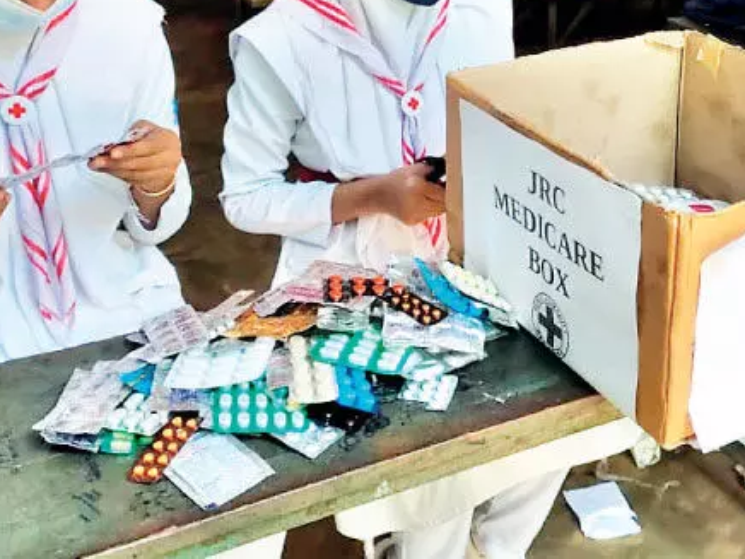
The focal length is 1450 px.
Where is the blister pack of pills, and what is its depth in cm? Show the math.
Location: (361, 353)
Opposite edges: (308, 342), (416, 361)
Apparent size = sqrt((416 - 308)**2 + (361 - 342)**2) = 110 px
True size ~ 9.1 cm
Depth = focal length * true size / apparent size = 1450 * 9.1 / 110 = 120.0 cm
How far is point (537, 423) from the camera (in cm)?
117.5
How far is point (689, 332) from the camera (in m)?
1.085
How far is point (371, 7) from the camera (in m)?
1.659
